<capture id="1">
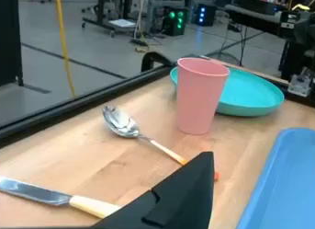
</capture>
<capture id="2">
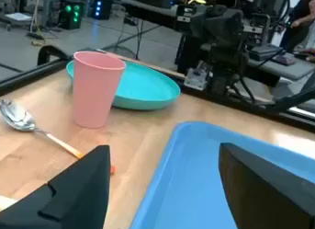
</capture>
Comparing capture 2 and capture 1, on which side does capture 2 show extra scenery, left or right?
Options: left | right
right
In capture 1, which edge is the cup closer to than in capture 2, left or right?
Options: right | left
right
